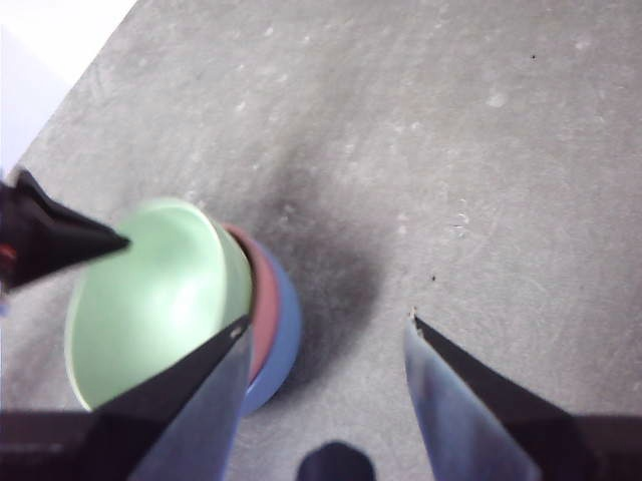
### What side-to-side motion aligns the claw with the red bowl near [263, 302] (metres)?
left: 0.042 m

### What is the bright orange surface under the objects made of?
The surface is grey, not orange.

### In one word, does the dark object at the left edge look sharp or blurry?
Blurry

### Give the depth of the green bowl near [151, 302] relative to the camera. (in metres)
about 0.342 m

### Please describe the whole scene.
A set of nested round containers, pale green inside red inside blue, sits tilted on a speckled grey surface at the left. A blurry dark pointed object reaches in from the left edge, and two gripper fingers come up from the bottom. The right side of the surface is mostly empty, and a plain white area fills the top left corner.

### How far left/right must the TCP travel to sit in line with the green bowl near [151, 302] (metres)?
left: 0.133 m

